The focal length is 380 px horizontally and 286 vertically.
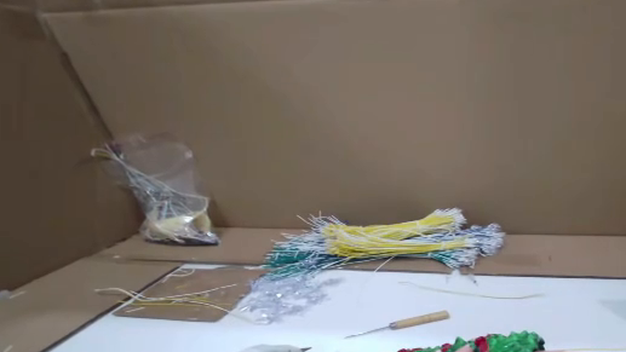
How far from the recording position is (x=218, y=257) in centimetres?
65.2

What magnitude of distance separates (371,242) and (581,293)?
297 millimetres

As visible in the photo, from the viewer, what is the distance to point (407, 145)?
632 millimetres

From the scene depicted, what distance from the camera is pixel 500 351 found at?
0.211m

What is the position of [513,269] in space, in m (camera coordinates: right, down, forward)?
(0.281, 0.166, 0.474)

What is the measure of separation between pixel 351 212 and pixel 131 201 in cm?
40.7

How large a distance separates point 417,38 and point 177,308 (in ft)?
1.842

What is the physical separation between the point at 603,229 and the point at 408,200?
0.340 metres

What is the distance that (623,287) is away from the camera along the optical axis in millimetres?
393

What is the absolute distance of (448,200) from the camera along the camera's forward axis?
0.630m

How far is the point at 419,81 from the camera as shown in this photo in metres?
0.598

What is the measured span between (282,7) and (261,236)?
0.441 meters

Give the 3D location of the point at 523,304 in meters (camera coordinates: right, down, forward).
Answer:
(0.250, 0.195, 0.385)

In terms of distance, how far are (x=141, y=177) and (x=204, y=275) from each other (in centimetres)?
32.0

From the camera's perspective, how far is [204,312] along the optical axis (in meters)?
0.464

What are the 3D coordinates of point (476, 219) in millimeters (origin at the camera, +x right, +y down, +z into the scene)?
(274, 89, 610)

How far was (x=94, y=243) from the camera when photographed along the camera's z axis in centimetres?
72.0

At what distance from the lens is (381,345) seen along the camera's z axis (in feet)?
1.089
